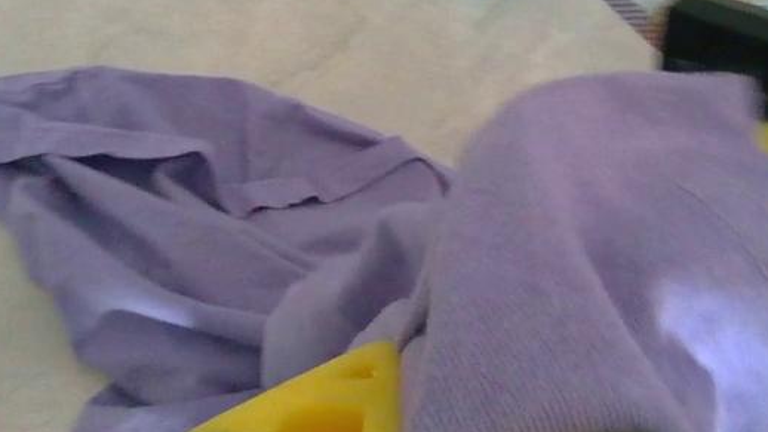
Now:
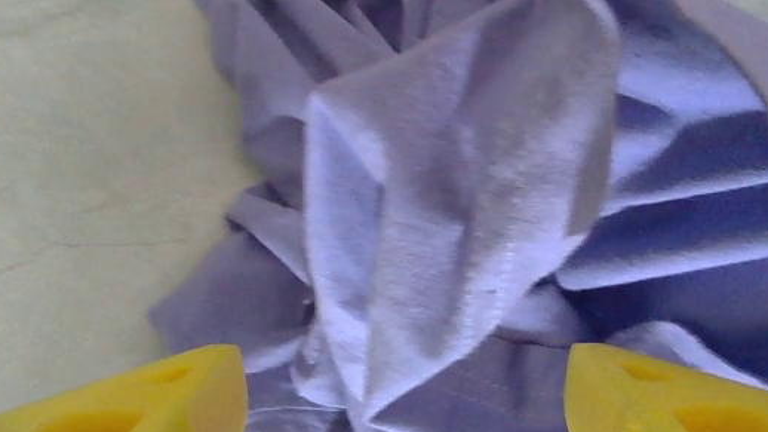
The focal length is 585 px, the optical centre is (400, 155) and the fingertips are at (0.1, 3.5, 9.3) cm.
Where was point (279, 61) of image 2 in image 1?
[90, 259]
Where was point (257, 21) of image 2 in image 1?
[58, 226]
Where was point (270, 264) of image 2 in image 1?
out of view
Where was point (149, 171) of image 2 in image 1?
out of view
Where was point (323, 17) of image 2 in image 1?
[131, 198]
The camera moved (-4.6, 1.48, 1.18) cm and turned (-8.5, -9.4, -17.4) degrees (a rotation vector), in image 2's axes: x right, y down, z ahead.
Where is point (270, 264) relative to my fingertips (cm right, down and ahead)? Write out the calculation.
In image 1: out of view, so can't triangulate
Depth ≈ 28.5 cm
Right of the camera = (x − centre x) × depth ÷ focal length = (270 − 400) × 28.5 ÷ 585 = -6.3 cm
Down from the camera = (y − centre y) × depth ÷ focal length = (264 − 155) × 28.5 ÷ 585 = 5.3 cm
Offset = (right, down, depth) − fingertips = (-6.3, 5.3, 28.5) − (0.1, 3.5, 9.3) = (-6.4, 1.8, 19.2) cm
Between the fingers? no
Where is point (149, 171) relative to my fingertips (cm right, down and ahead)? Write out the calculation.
In image 1: out of view, so can't triangulate
Depth ≈ 30.9 cm
Right of the camera ≈ -13.4 cm
Down from the camera ≈ 0.9 cm
Offset = (right, down, depth) − fingertips = (-13.4, 0.9, 30.9) − (0.1, 3.5, 9.3) = (-13.5, -2.6, 21.6) cm
Between the fingers? no
